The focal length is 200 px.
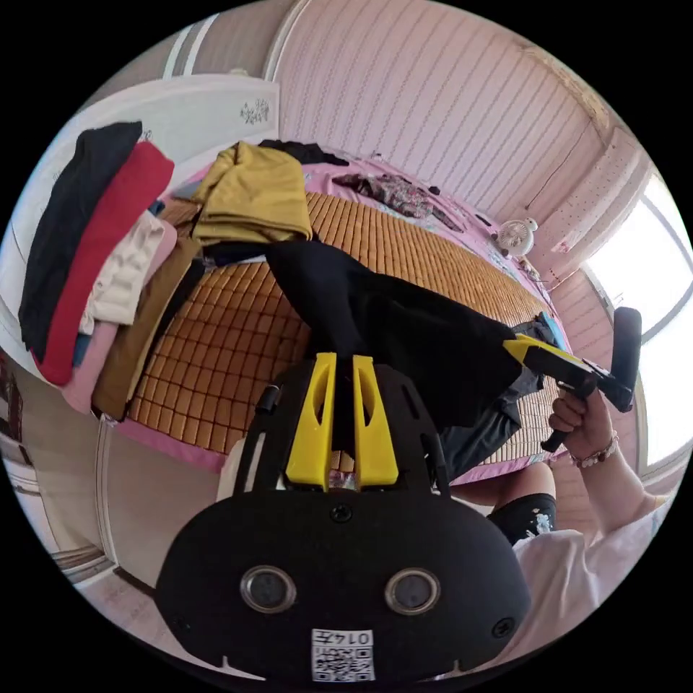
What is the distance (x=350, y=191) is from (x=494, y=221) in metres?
1.582

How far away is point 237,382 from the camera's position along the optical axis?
254 millimetres

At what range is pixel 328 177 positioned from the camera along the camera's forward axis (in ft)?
2.163

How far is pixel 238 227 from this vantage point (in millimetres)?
272

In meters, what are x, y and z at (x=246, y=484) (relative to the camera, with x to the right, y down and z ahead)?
(-0.035, 0.044, 0.055)

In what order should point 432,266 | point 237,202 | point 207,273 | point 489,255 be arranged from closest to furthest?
point 237,202, point 207,273, point 432,266, point 489,255

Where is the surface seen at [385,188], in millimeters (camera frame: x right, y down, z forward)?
(141, -650, 634)

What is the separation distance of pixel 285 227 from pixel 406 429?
0.349 m

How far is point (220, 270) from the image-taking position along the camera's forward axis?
1.064 ft

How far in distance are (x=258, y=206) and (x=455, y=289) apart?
527 mm

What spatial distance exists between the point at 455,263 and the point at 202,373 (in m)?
0.758

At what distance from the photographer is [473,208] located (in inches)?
47.19

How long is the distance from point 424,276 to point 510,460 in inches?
19.90

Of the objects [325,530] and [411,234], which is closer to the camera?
[325,530]

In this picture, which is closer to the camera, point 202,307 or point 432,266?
point 202,307

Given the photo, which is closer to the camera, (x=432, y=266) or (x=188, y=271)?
(x=188, y=271)

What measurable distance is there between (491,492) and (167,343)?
79.2 centimetres

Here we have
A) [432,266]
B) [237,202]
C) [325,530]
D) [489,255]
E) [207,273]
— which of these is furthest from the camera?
[489,255]

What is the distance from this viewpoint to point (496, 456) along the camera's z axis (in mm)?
326

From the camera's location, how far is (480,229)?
3.133ft

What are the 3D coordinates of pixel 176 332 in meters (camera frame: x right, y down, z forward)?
(-0.277, -0.035, 0.254)

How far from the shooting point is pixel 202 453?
0.685ft

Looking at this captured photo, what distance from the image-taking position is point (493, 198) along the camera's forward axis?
119.6 centimetres
